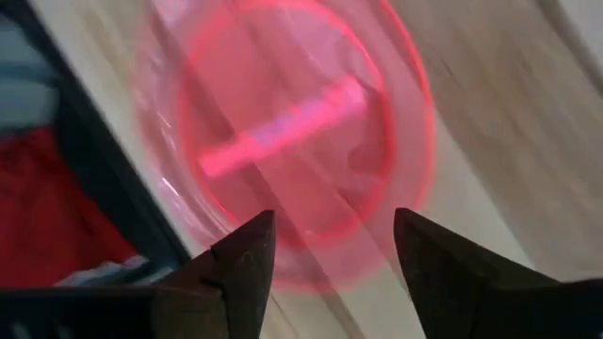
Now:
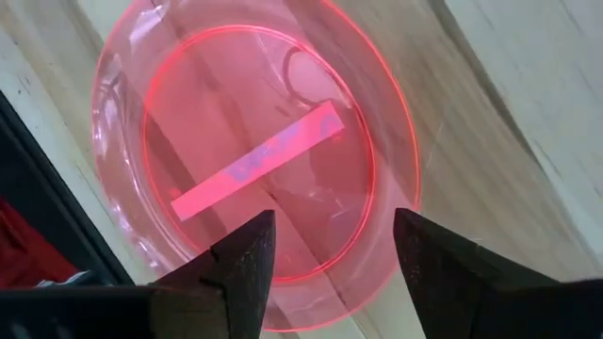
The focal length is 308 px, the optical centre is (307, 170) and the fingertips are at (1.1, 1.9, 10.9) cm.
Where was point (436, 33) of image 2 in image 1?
[534, 25]
